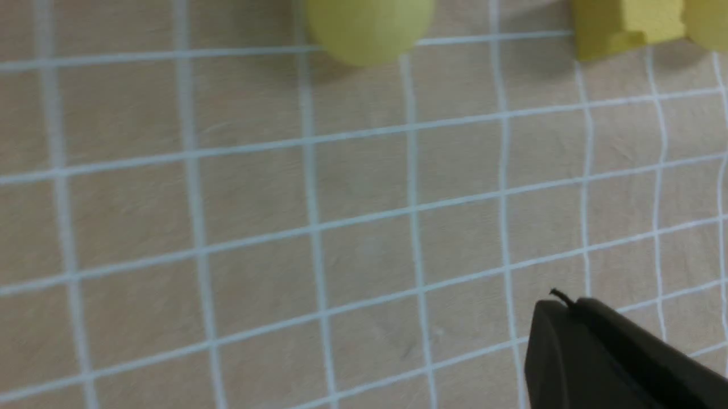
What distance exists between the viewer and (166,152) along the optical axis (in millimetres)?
210

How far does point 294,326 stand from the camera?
23.0 centimetres

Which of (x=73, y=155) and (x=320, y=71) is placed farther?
(x=320, y=71)

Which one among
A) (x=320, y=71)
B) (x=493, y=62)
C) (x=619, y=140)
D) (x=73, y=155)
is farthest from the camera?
(x=619, y=140)

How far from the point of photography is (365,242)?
0.237 m

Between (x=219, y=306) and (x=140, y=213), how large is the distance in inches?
1.99

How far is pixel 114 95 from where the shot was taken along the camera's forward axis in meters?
0.203

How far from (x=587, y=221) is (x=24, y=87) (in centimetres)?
26.3

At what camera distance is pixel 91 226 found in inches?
8.02

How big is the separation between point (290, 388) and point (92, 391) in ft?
0.263

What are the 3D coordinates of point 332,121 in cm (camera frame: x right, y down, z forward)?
(-1.5, -4.0, 22.9)

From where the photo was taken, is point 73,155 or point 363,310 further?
point 363,310

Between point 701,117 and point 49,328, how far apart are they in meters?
0.341

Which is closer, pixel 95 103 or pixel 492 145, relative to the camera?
pixel 95 103

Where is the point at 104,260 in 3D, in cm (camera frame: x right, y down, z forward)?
(-10.4, 2.0, 20.6)

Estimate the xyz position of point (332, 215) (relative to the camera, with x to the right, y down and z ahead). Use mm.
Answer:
(-16, 2, 232)

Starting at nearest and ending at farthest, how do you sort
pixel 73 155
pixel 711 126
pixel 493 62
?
pixel 73 155 → pixel 493 62 → pixel 711 126

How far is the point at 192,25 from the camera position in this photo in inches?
8.26

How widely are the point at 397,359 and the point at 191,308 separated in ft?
0.323

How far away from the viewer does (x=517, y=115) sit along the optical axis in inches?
10.06

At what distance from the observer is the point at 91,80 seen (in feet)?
0.657

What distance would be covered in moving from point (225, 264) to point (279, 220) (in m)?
0.030

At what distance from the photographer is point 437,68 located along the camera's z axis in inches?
9.53
